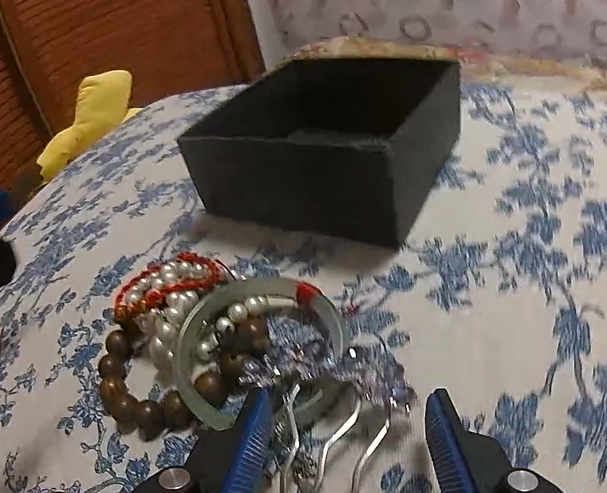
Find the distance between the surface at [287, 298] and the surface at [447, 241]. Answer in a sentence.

Measured point to point, the surface at [287, 298] and the surface at [447, 241] are 8.2 cm apart.

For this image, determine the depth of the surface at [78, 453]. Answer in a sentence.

In this image, the depth of the surface at [78, 453] is roughly 15.2 cm.

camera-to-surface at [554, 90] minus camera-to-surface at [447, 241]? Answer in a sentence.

Behind the surface at [447, 241], at a greater camera distance, sits the surface at [554, 90], by 73.9 cm.

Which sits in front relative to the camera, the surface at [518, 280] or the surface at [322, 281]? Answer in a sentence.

Comparing the surface at [518, 280] and the surface at [322, 281], the smaller distance from the camera belongs to the surface at [518, 280].

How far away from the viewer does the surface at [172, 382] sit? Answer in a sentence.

Measured from the camera, the surface at [172, 382] is 17.0 cm away.

